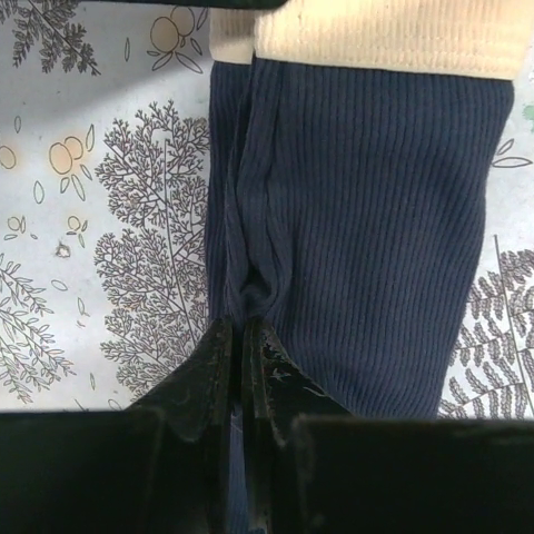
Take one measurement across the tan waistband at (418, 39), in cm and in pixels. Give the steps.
True size ≈ 8.0 cm
Endpoints: (211, 39), (530, 39)
Size in pixels = 530 - 211 = 319 px
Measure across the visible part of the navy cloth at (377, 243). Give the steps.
True size ≈ 8.5 cm
Endpoints: (206, 228), (480, 252)
Size in pixels = √((480 - 206)² + (252 - 228)²) = 275 px
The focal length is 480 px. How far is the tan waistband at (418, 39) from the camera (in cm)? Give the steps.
Distance from the camera = focal length × true size / size in pixels = 480 × 8.0 / 319 = 12.0 cm
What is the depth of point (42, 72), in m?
0.166
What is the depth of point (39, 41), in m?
0.162
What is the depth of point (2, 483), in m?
0.030
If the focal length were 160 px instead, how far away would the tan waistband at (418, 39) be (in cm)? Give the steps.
Distance from the camera = focal length × true size / size in pixels = 160 × 8.0 / 319 = 4.0 cm
